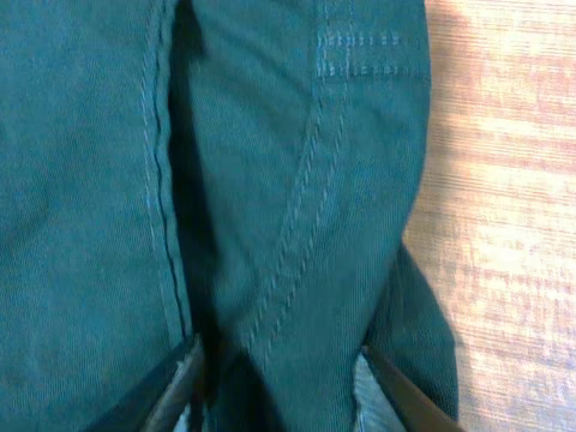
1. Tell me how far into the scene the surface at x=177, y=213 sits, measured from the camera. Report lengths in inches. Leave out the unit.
4.0
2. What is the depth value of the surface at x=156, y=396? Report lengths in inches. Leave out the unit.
2.5
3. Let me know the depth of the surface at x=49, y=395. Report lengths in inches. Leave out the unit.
3.6
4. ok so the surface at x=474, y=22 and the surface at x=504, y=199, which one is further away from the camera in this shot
surface at x=474, y=22
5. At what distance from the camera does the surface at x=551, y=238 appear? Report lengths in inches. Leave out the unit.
5.9
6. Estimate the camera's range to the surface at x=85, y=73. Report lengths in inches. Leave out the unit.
4.1
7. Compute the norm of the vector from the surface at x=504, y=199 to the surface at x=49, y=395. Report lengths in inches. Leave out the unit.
6.5
